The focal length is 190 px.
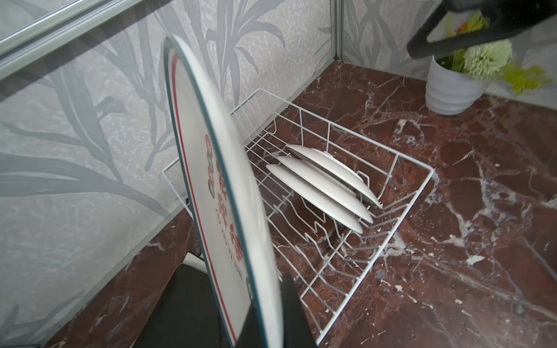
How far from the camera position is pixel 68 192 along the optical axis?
388 mm

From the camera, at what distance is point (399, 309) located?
319 millimetres

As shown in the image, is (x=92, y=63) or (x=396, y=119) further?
(x=396, y=119)

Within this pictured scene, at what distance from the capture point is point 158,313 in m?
0.365

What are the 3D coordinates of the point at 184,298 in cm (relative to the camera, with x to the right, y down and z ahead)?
(-17.6, 22.3, 37.0)

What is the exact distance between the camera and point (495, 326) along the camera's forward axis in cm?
28.3

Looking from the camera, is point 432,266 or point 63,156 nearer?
point 432,266

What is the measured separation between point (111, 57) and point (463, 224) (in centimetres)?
70.1

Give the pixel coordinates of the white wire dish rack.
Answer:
[374,256]

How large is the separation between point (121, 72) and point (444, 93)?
0.680 m

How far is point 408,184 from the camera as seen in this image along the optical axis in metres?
0.425

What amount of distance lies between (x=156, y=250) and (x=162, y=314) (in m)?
0.173

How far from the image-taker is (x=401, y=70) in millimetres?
670

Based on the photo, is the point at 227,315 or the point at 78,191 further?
the point at 78,191

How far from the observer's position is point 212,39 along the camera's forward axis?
0.457 metres

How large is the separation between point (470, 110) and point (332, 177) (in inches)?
18.46

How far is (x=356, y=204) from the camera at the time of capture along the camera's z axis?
27.6 cm

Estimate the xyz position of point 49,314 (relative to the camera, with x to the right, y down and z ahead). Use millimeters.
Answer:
(-534, 310, 457)
